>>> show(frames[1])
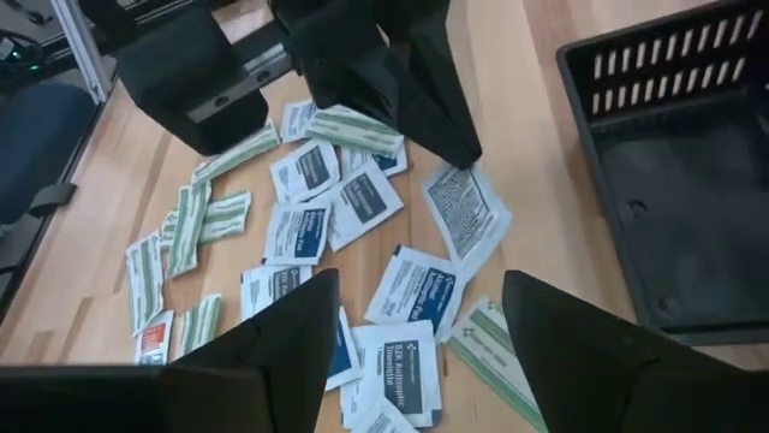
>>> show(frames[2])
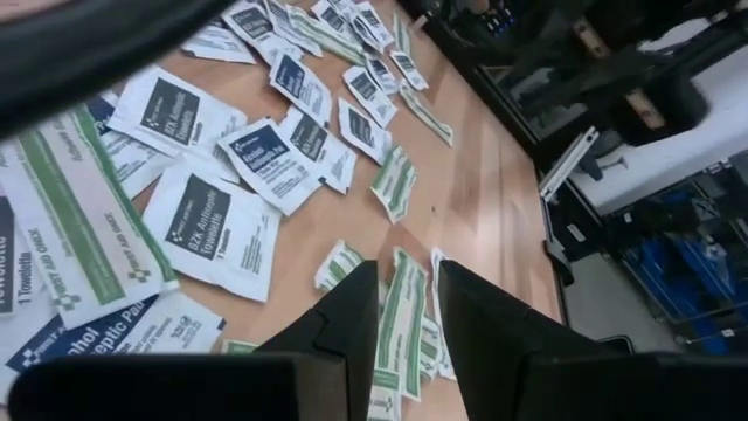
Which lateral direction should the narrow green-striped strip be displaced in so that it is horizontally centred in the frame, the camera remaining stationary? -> Right.
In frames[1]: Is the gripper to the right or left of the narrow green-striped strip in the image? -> Left.
